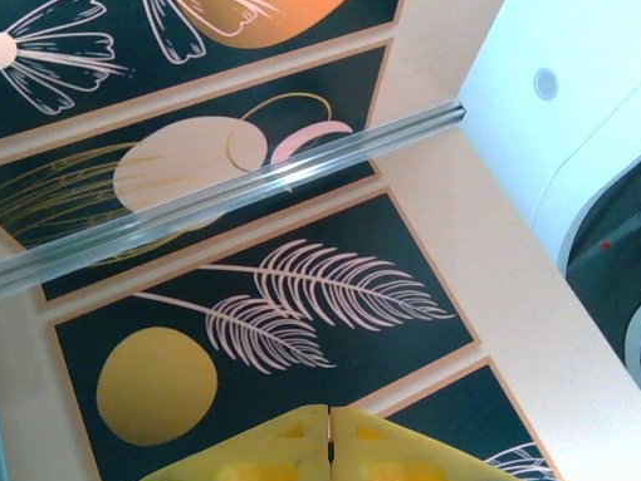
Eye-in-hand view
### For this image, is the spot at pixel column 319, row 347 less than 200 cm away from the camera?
yep

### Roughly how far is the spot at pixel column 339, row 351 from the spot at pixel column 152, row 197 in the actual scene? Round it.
40 cm

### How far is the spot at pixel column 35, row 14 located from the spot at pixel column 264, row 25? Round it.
25 cm

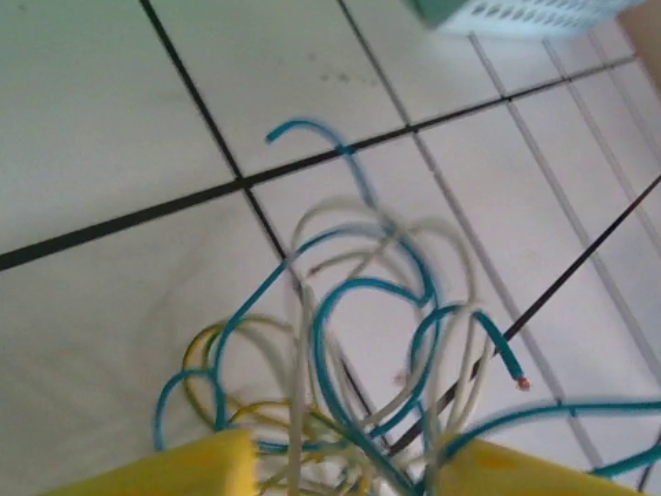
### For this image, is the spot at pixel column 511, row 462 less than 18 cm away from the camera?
yep

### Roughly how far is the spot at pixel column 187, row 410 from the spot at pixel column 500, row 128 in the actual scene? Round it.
23 cm

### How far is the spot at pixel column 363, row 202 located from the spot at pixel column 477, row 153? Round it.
9 cm

